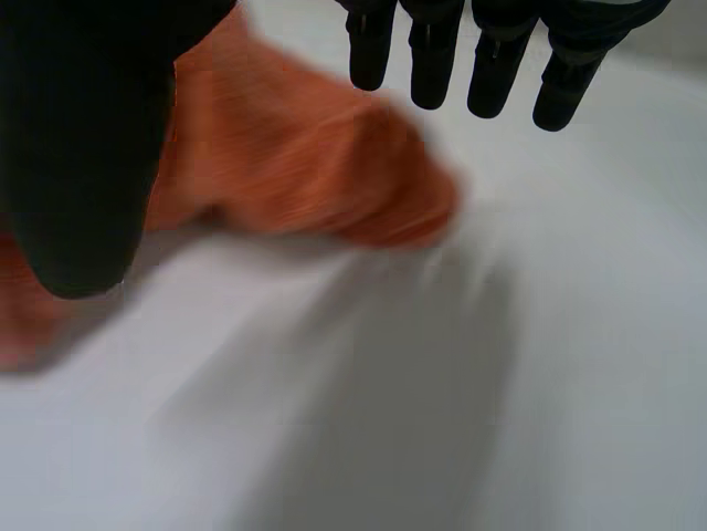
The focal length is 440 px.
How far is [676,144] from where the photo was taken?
1.260 ft

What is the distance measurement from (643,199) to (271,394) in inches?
11.43

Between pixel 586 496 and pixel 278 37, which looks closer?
pixel 586 496

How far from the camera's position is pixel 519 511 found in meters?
0.147

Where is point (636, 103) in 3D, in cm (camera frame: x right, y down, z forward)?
(30.2, -16.7, 45.3)

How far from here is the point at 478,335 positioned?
0.200 m

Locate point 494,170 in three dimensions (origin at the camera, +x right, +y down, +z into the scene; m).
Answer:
(0.103, -0.065, 0.310)

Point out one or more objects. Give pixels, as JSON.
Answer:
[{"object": "towel", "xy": [297, 154]}]

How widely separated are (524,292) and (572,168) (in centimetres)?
15.4

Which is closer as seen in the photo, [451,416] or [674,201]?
[451,416]

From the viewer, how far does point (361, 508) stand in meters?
0.145

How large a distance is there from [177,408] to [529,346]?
0.153 metres

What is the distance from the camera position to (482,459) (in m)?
0.159

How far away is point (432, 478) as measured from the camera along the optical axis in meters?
0.152

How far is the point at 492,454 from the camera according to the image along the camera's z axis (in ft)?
0.527

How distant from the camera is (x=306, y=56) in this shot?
43.3 centimetres

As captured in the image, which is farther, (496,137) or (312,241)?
(496,137)

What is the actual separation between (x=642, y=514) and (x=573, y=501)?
0.024m
